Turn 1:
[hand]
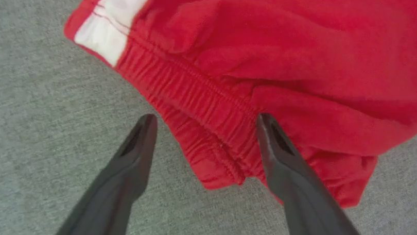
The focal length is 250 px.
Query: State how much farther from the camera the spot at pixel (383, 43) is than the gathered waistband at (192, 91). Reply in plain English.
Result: 2.1 centimetres farther.
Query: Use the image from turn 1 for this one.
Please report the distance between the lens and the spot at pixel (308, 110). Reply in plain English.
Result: Approximately 12.7 centimetres.
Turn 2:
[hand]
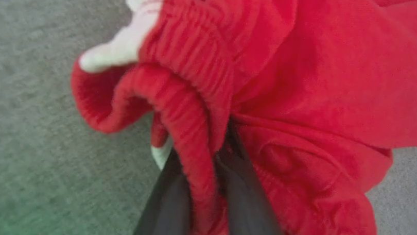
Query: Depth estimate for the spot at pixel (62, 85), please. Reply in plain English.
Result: Close to 8.9 centimetres.
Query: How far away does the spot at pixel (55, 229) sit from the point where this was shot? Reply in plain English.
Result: I'd say 9.0 centimetres.
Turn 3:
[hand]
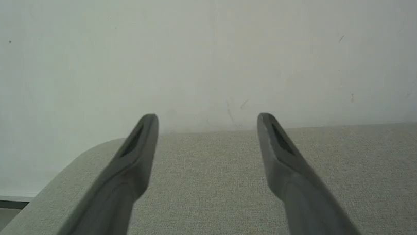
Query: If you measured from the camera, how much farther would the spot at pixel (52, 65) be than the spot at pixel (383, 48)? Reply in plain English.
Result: I'd say 14.8 centimetres.
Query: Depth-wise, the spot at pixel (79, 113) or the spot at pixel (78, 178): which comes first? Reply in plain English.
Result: The spot at pixel (78, 178), I think.
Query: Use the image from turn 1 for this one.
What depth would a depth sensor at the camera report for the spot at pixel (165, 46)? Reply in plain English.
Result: About 10.4 centimetres.
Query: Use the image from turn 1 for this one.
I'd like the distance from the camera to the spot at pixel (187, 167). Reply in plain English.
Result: Maybe 13.7 centimetres.
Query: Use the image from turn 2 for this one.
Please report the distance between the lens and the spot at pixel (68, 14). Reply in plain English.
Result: Roughly 8.9 centimetres.
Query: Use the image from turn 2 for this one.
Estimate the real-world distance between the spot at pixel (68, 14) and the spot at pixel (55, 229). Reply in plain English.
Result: Roughly 7.5 centimetres in a straight line.
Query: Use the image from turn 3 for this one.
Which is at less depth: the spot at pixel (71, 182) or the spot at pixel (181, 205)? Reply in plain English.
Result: The spot at pixel (181, 205) is closest.
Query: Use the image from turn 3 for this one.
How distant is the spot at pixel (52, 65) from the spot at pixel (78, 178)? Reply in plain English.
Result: roughly 31.5 centimetres
